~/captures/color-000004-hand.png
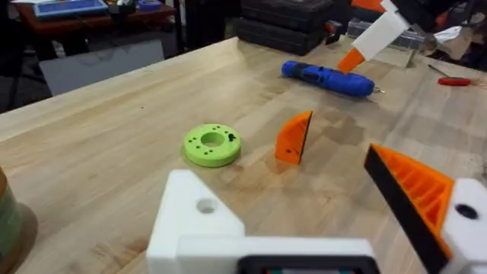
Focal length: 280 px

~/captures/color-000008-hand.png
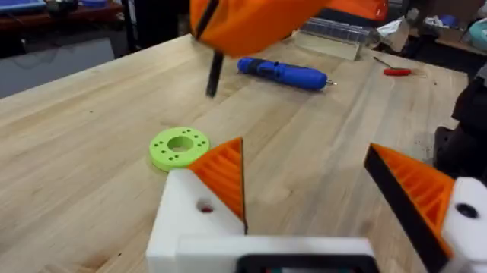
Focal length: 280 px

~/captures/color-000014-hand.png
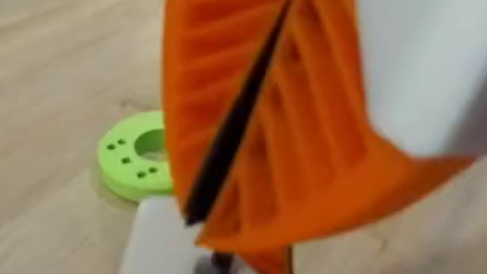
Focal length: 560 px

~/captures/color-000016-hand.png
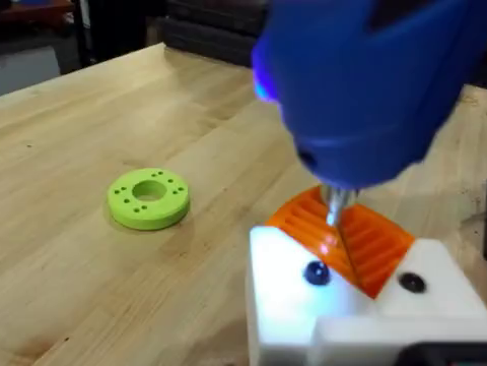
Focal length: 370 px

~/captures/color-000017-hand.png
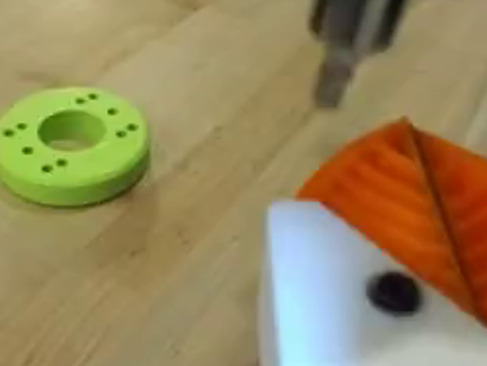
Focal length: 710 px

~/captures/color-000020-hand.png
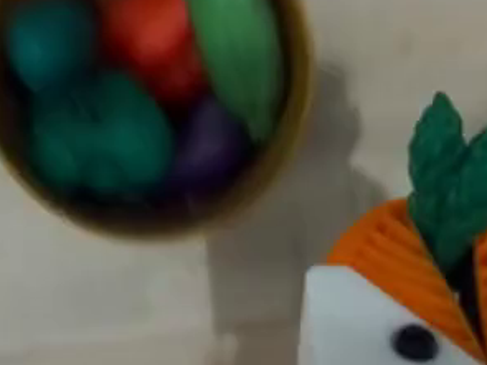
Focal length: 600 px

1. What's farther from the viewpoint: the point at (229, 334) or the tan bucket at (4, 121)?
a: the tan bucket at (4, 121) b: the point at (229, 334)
b
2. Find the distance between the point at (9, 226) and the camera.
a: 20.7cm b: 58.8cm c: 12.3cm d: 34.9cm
d
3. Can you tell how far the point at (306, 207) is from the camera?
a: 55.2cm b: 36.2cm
b
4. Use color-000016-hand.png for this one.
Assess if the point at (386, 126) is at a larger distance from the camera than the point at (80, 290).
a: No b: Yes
a
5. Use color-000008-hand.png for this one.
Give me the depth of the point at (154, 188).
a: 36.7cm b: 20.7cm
a
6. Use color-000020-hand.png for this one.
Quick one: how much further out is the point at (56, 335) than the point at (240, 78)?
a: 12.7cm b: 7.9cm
b
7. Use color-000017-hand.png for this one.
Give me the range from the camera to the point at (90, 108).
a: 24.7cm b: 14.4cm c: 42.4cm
c
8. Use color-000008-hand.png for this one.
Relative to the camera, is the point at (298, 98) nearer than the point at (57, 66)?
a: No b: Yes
b
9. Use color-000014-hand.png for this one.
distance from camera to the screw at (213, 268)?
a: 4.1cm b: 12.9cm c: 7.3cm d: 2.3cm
b
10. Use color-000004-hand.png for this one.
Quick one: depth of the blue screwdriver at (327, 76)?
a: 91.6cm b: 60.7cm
b
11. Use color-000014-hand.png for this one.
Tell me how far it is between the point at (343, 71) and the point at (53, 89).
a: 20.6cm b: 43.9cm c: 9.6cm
b
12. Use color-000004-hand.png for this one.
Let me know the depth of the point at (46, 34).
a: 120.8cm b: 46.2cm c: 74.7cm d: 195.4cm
a
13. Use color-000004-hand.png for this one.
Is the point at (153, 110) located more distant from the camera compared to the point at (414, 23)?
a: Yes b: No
a
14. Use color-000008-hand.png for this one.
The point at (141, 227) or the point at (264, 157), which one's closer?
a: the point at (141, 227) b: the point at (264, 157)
a
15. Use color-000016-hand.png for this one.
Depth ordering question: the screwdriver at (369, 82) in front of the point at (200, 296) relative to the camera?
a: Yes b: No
a
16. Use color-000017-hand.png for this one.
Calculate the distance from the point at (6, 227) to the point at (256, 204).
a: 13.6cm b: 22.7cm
a
